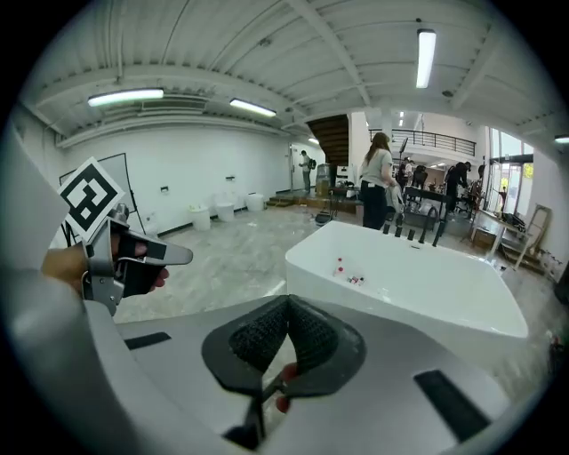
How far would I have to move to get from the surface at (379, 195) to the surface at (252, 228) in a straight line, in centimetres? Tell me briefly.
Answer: The distance from the surface at (379, 195) to the surface at (252, 228) is 228.2 centimetres.
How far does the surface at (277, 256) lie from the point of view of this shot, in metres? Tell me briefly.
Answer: Measured from the camera, the surface at (277, 256) is 1.785 metres away.
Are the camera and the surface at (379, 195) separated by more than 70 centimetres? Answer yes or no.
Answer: yes
